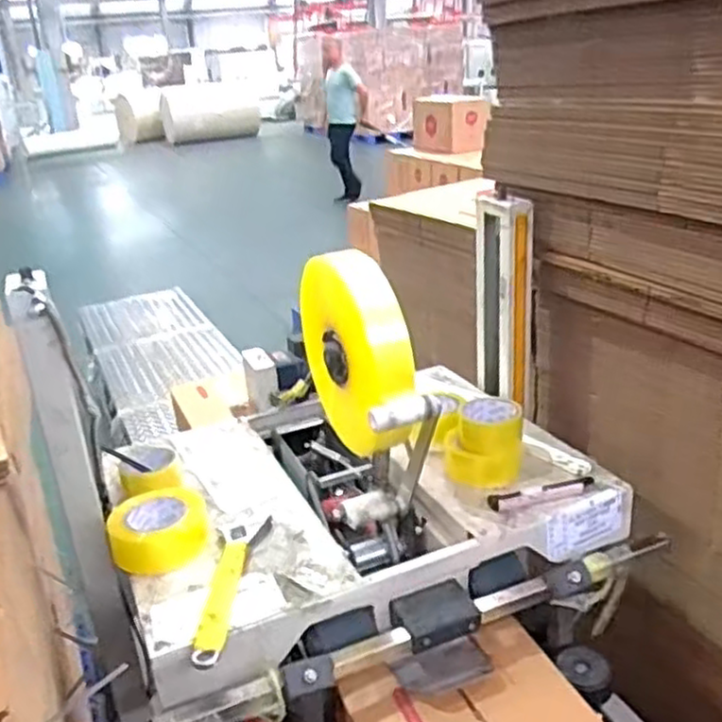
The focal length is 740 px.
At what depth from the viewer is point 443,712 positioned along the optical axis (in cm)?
87.6

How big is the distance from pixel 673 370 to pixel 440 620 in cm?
53.8

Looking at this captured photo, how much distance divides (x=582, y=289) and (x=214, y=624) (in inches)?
31.19

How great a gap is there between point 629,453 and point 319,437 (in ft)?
1.784

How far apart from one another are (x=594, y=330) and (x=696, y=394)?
219mm

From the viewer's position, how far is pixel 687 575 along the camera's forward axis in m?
1.224

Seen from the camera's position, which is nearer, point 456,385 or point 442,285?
point 456,385

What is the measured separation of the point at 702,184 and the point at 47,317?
849 millimetres

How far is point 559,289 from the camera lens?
1.309 m

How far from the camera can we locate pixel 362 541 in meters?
1.114

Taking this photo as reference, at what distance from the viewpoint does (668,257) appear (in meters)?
1.032

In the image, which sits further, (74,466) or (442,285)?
(442,285)

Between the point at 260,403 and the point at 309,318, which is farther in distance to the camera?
the point at 260,403

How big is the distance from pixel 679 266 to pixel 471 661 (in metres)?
0.596

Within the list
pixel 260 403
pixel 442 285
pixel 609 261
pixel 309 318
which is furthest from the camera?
pixel 442 285

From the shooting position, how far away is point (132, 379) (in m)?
2.770

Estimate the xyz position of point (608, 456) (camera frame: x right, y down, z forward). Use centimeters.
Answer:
(43.9, 17.1, 132.4)

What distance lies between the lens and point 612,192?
1077 mm

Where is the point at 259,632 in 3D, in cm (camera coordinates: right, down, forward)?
(-11.8, 31.6, 86.5)

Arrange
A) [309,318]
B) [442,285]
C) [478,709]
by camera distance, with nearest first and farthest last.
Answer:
1. [478,709]
2. [309,318]
3. [442,285]

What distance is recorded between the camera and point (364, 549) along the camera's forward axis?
1085 millimetres

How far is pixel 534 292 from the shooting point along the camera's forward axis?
1.415 meters

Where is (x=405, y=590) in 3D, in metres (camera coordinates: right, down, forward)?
(0.057, 0.290, 0.942)
